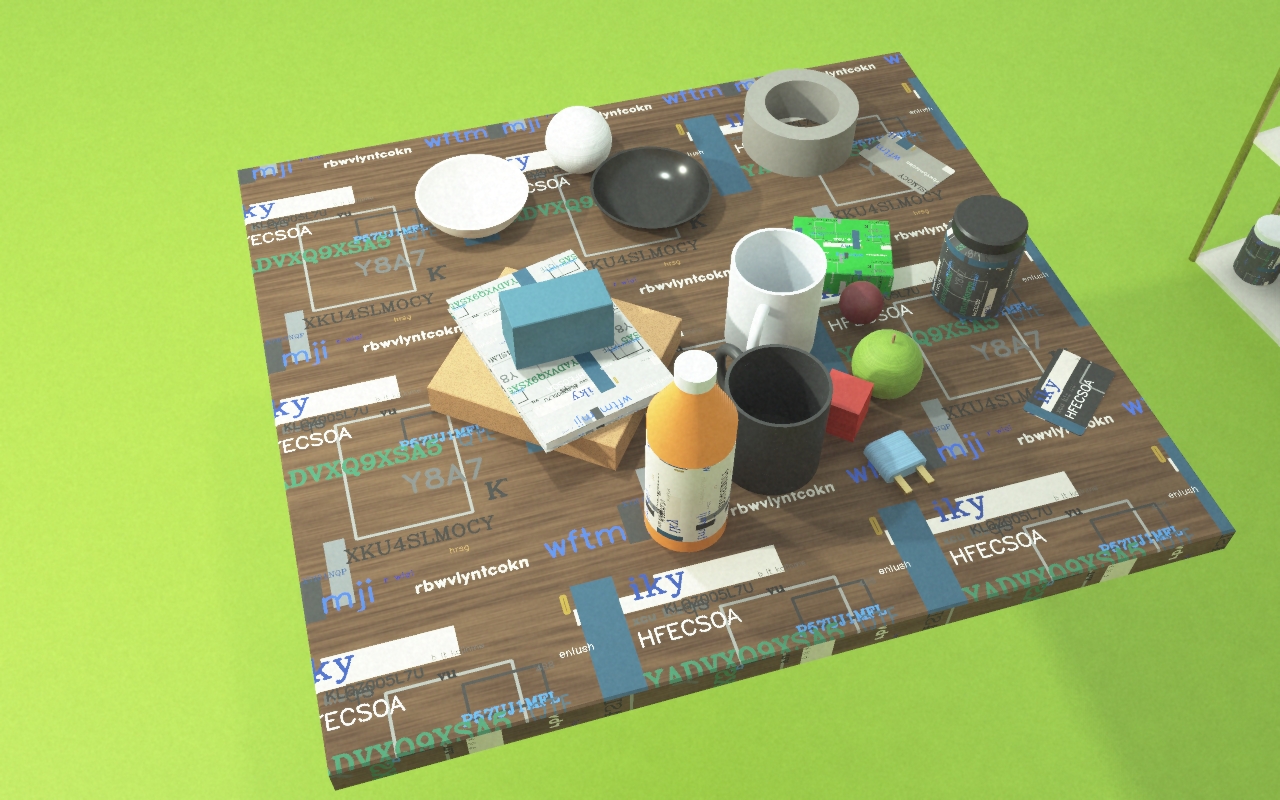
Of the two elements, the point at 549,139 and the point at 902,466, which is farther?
the point at 549,139

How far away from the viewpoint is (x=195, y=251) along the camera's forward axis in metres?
2.210

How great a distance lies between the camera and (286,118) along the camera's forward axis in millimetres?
2439

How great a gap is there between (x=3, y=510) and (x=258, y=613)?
43.7cm

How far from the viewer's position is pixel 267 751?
163.9 cm

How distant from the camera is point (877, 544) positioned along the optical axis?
1024 mm

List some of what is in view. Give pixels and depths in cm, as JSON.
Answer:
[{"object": "ball", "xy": [578, 139], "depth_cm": 125.1}]

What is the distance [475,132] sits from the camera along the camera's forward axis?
1342 millimetres

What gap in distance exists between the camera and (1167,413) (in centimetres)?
200.5

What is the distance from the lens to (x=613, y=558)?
1013 mm

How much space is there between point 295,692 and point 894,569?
97.9 centimetres

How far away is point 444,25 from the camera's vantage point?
2.633 meters

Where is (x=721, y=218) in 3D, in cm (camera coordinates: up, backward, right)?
(17.9, -126.3, 8.0)

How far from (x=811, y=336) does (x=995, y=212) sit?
0.194m

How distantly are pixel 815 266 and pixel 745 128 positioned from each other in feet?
0.846

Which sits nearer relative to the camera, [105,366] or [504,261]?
[504,261]

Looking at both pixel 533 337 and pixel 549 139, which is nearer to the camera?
pixel 533 337

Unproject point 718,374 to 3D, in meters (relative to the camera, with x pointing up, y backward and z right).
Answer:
(0.022, -1.086, 0.067)
